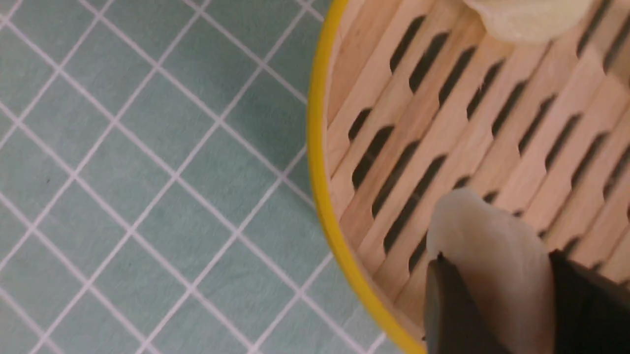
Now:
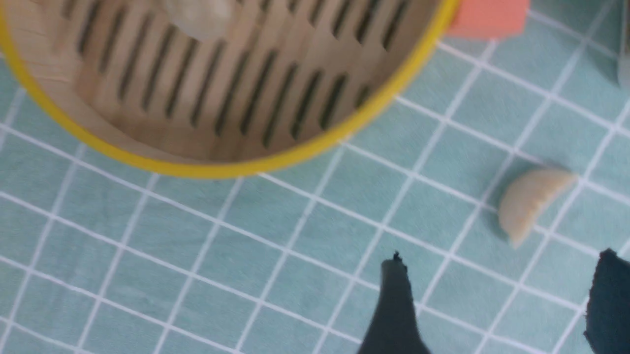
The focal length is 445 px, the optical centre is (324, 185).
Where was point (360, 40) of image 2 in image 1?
out of view
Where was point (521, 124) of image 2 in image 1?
out of view
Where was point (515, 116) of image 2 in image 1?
out of view
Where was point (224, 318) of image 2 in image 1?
out of view
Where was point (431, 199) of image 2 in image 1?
out of view
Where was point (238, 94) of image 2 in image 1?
hidden
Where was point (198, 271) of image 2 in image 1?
out of view
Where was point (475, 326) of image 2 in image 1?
out of view
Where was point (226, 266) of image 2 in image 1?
out of view
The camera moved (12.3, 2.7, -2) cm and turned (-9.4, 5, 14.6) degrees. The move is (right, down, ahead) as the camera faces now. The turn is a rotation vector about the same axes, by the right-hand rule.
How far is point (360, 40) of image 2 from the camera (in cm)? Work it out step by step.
In image 1: out of view, so can't triangulate
Depth by eye: about 24.1 cm
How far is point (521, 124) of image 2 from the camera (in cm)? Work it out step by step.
In image 1: out of view, so can't triangulate
Depth by eye: about 27.3 cm
